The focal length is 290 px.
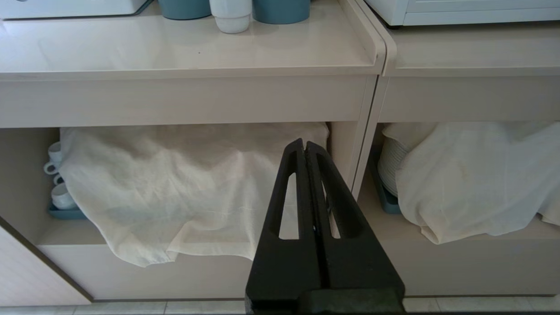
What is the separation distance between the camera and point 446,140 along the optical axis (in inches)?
26.09

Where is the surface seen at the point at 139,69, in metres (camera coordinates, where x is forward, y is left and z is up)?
(0.436, 0.208, 0.130)

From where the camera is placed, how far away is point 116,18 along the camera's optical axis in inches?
24.15

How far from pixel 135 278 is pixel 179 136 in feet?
1.646

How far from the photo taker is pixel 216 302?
3.377 ft

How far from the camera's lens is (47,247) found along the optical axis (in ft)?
2.572

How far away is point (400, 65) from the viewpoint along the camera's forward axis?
43.9 cm

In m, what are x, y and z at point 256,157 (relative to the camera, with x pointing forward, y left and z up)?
(0.713, 0.057, 0.001)

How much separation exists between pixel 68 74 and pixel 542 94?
730mm

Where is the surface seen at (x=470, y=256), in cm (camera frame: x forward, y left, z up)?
(83.2, -54.6, -28.2)

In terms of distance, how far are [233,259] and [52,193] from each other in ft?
1.744

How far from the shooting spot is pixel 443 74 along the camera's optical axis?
0.439 m

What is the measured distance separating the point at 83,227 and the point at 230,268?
1.402ft

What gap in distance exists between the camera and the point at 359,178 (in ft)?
1.982

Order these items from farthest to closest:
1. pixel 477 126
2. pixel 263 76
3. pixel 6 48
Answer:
pixel 477 126, pixel 6 48, pixel 263 76

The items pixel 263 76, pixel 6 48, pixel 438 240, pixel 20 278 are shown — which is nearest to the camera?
pixel 263 76

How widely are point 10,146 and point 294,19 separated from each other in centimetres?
74.5

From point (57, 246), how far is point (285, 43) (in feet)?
2.616

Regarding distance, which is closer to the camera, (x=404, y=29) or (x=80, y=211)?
(x=404, y=29)

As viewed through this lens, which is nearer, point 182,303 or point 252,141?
point 252,141

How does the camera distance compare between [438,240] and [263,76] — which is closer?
[263,76]

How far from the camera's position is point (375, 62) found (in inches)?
16.83

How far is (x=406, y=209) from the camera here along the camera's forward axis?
2.554 feet
